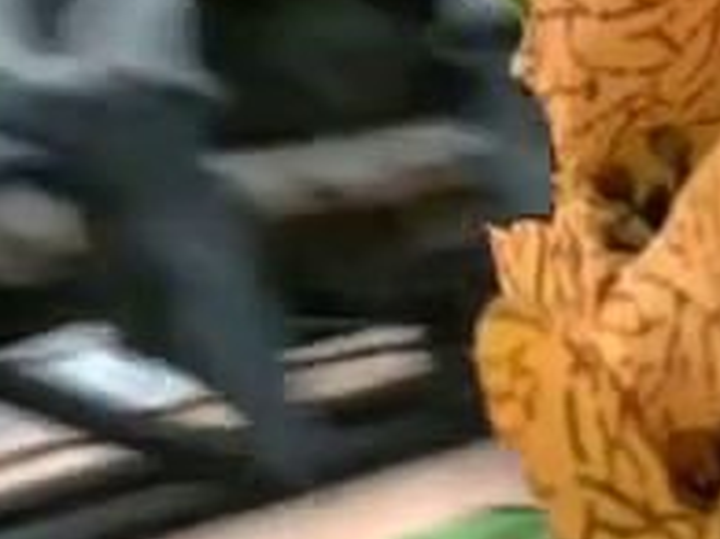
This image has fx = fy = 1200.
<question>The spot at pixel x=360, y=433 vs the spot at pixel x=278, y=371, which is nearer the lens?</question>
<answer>The spot at pixel x=278, y=371</answer>
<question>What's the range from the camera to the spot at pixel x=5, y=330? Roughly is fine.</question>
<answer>274 mm</answer>
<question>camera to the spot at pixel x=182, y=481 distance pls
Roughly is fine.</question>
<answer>733 mm</answer>
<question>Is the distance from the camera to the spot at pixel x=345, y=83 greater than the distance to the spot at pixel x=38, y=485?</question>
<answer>No</answer>
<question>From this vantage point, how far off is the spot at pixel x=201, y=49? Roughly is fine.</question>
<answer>259 mm</answer>
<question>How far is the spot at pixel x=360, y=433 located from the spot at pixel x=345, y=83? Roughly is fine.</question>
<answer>484 mm</answer>
